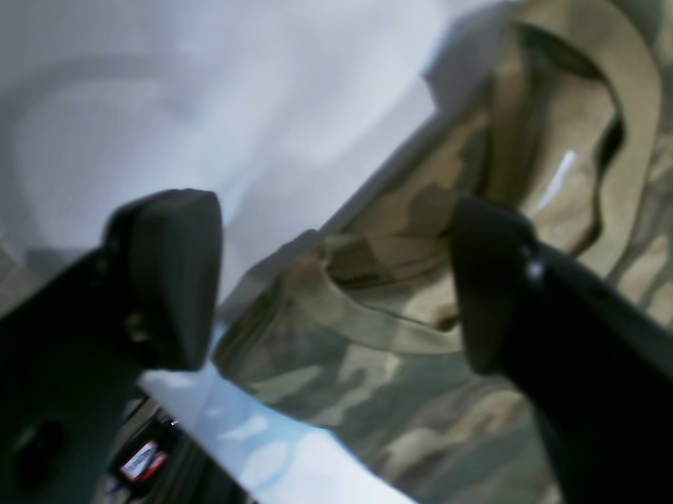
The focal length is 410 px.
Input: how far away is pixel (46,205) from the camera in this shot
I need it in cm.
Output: The depth is 17.3 cm.
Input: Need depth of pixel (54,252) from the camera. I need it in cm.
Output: That's 17.8 cm.
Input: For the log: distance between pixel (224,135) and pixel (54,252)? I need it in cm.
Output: Around 9.0 cm, point to point.
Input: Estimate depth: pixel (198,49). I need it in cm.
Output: About 17.3 cm from the camera.
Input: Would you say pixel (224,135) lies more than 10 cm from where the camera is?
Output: yes
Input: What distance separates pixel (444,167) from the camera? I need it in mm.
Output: It's roughly 173 mm from the lens.
